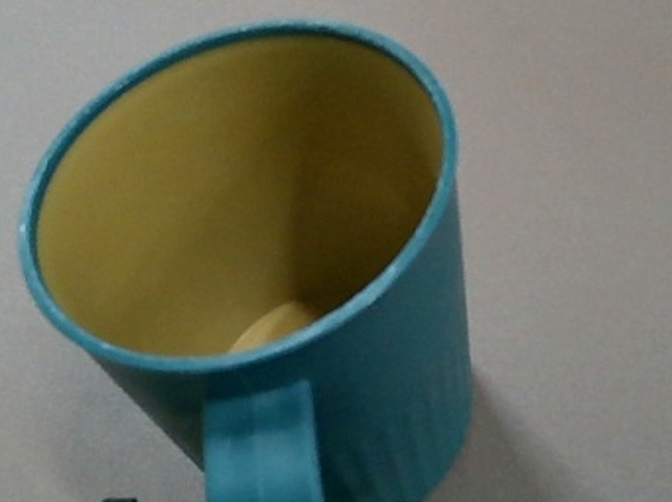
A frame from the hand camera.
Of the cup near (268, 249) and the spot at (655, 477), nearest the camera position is the spot at (655, 477).
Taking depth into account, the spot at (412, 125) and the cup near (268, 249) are 70 millimeters apart.
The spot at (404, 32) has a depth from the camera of 306 millimeters.
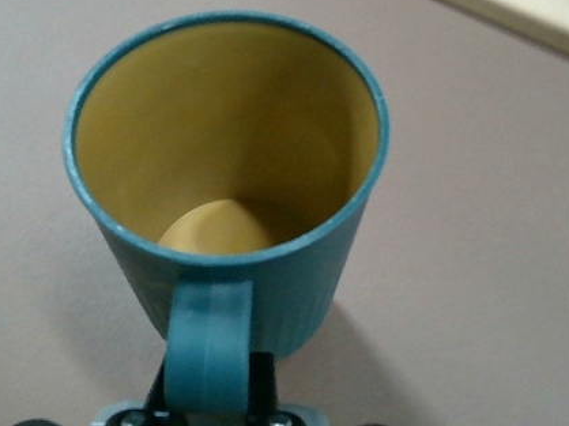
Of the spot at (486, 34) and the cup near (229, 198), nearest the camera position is the cup near (229, 198).
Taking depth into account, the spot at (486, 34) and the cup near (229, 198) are 222 millimeters apart.
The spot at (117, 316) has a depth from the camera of 238 millimeters.
